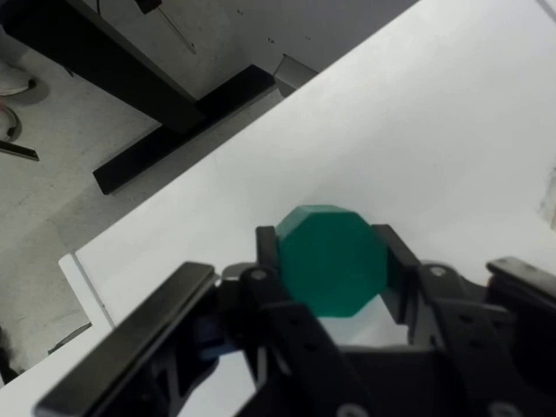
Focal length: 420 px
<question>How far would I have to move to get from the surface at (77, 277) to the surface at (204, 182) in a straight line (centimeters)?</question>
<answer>8.2 centimetres.</answer>
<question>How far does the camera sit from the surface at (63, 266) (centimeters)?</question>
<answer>21.3 centimetres.</answer>
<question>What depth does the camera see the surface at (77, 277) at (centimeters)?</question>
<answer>21.2 centimetres.</answer>
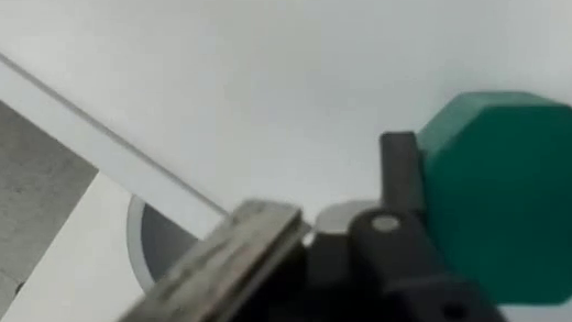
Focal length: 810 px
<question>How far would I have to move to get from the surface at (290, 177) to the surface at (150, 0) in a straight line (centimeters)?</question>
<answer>5.7 centimetres.</answer>
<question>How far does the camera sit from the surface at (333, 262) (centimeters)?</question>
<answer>12.5 centimetres.</answer>
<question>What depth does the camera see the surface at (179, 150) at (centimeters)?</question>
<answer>21.3 centimetres.</answer>
